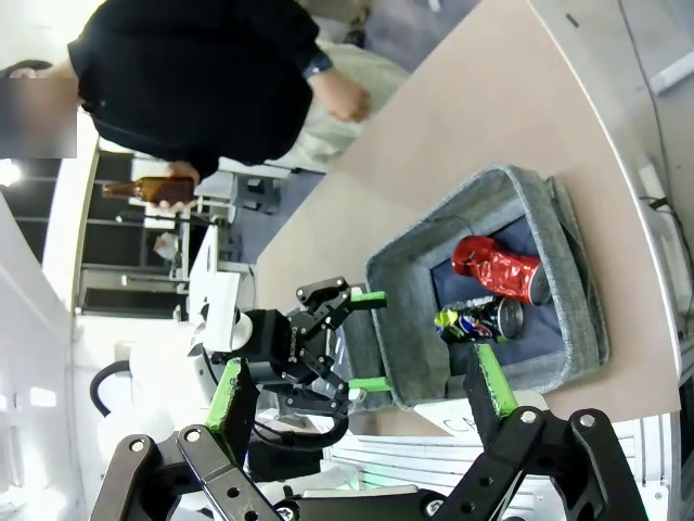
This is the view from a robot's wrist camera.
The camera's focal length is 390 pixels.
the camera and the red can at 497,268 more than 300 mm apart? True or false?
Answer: True
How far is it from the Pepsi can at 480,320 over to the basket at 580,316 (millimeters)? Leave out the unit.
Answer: 137
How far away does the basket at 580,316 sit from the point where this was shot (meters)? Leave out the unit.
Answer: 0.311
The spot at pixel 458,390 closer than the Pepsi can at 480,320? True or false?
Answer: False
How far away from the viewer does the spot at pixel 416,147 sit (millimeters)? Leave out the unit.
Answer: 634
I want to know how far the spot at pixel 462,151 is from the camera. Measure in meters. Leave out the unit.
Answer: 0.540
